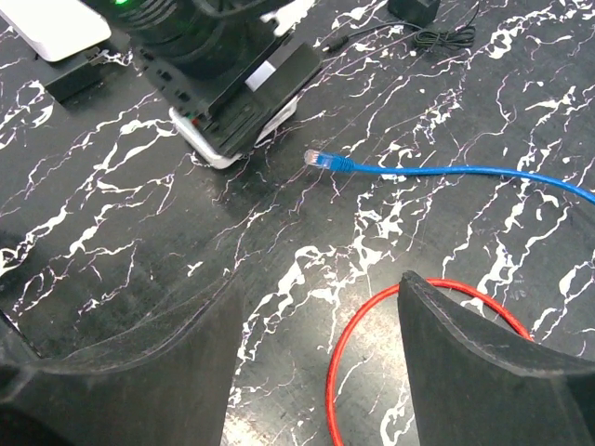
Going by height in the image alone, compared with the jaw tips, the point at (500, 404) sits lower.
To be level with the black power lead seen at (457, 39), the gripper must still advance 13.1 in.
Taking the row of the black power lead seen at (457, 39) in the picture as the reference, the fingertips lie below it.
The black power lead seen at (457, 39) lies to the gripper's right.
